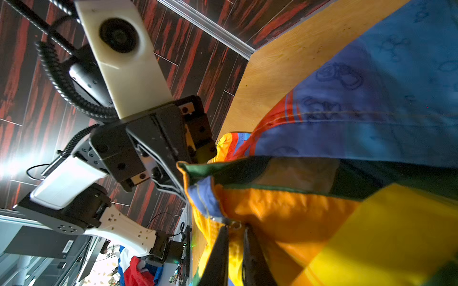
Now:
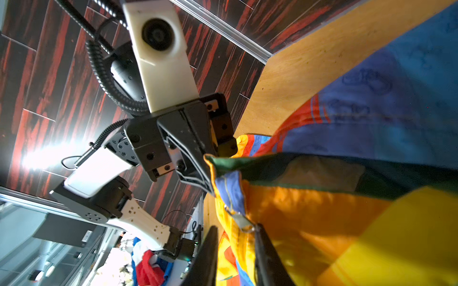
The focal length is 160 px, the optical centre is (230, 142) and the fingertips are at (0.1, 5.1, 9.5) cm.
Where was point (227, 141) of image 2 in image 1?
[206, 144]
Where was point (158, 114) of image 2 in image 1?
[128, 120]
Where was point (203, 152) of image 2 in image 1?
[176, 159]
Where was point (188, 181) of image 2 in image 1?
[165, 189]
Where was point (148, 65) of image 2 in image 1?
[111, 69]
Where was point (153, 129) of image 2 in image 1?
[123, 137]
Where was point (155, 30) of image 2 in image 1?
[116, 31]
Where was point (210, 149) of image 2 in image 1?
[184, 156]
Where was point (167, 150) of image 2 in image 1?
[140, 158]
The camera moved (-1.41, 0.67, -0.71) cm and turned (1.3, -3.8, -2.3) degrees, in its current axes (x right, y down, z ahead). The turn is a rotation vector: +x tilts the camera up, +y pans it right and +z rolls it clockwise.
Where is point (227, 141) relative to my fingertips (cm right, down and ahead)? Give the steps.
Match in image 1: (206, 144)
Lens distortion: small, but non-square pixels can throw off triangulation
Estimated depth: about 18.0 cm
Right of the camera = (x - centre x) * depth / focal length = (227 - 230) * 18.0 / 160 = -0.3 cm
Down from the camera = (y - centre y) * depth / focal length = (141 - 142) * 18.0 / 160 = -0.1 cm
From the fingertips = (right, down, depth) - fingertips = (-0.3, -0.1, 18.0) - (0.1, 5.1, 9.5) = (-0.4, -5.2, 8.5) cm
Between the fingers? no
